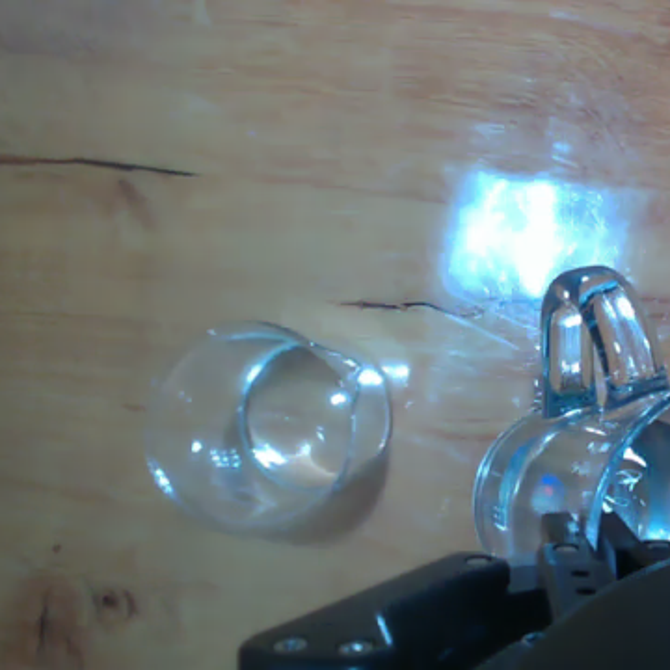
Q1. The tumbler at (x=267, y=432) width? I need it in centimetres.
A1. 13.4 cm.

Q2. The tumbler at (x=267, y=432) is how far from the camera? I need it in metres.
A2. 0.454 m.

